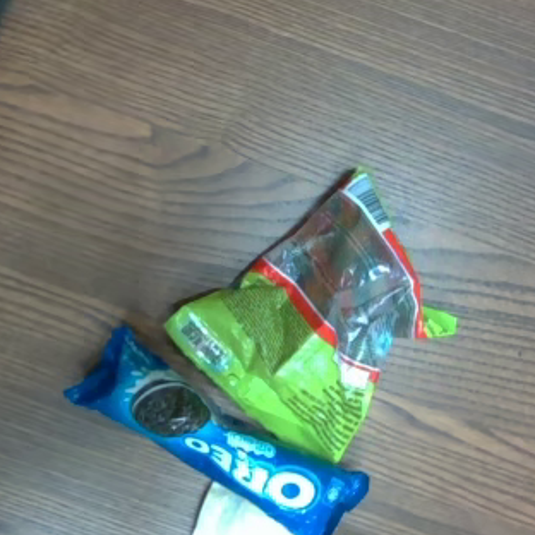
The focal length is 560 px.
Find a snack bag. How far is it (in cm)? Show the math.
Position in the image: (288, 336)
Edge pixels: (237, 402), (411, 265)
Apparent span = √((411 − 237)² + (402 − 265)²) = 221 px
Real span ≈ 13.9 cm
Depth = focal length × real span / apparent span = 560 × 13.9 / 221 = 35.2 cm
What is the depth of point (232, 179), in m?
0.379
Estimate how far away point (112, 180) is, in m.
0.374
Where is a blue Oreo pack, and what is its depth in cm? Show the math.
Position in the image: (304, 491)
Edge pixels: (100, 363), (340, 515)
Apparent span = √((340 − 100)² + (515 − 363)²) = 284 px
Real span ≈ 17.9 cm
Depth = focal length × real span / apparent span = 560 × 17.9 / 284 = 35.3 cm
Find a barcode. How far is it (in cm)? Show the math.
Position in the image: (360, 187)
Edge pixels: (353, 180), (389, 219)
Apparent span = √((389 − 353)² + (219 − 180)²) = 53 px
Real span ≈ 3.4 cm
Depth = focal length × real span / apparent span = 560 × 3.4 / 53 = 35.9 cm
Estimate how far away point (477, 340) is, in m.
0.389
